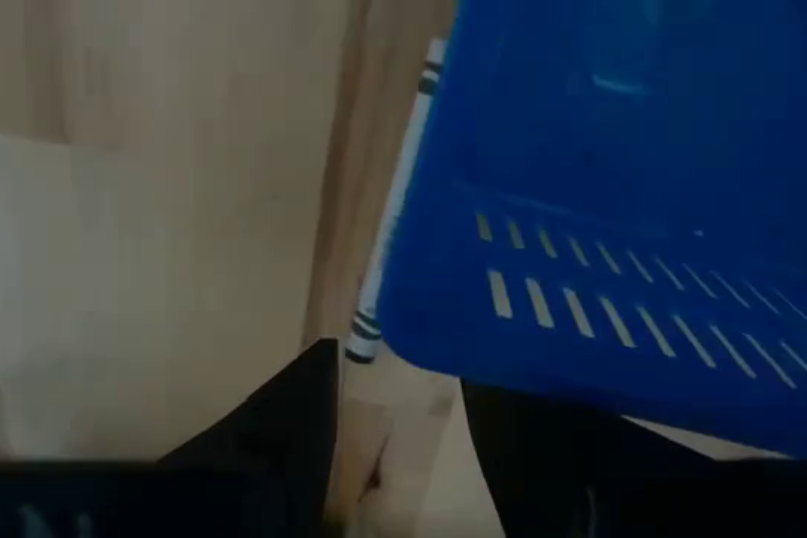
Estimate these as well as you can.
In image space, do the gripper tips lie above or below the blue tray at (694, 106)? below
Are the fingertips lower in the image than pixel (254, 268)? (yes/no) yes
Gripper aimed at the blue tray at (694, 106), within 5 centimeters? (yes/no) no
